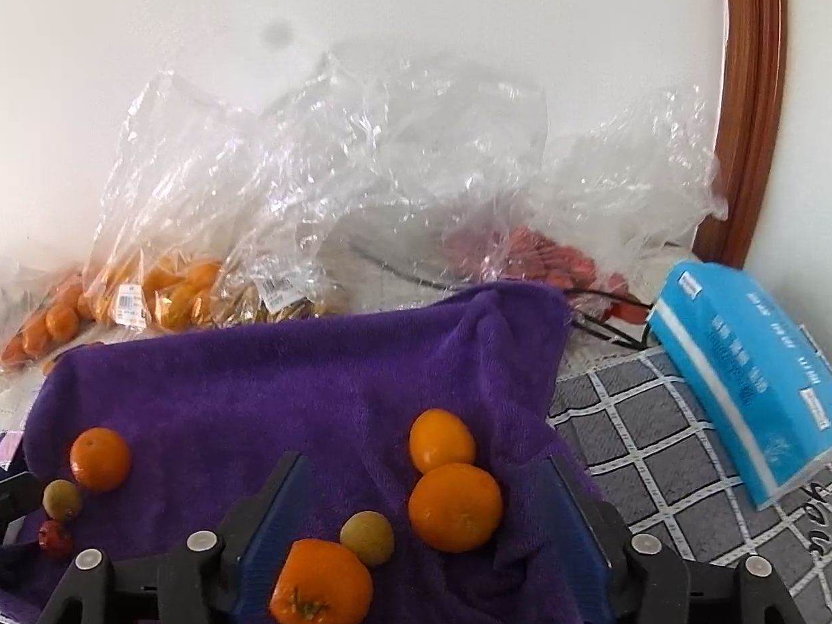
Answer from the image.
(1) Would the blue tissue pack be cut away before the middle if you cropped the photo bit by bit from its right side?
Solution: yes
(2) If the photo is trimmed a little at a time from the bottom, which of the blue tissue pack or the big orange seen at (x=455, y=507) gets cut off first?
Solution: the big orange
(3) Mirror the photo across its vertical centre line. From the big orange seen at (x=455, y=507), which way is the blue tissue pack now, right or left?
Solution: left
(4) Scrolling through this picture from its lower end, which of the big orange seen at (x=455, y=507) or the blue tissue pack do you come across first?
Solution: the big orange
